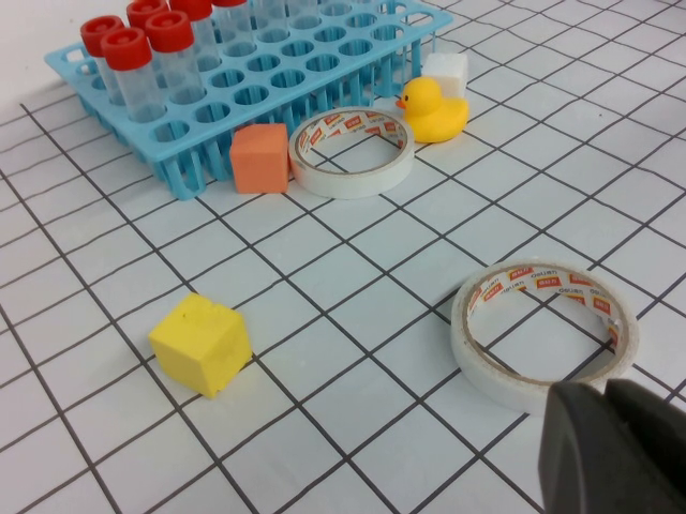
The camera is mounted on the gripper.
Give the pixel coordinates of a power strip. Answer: not in frame
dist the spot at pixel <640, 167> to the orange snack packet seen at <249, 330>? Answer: not in the image
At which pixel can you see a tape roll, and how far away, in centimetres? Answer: <542, 334>, 35.4cm
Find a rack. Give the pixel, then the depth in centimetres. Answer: <310, 80>, 47.6cm
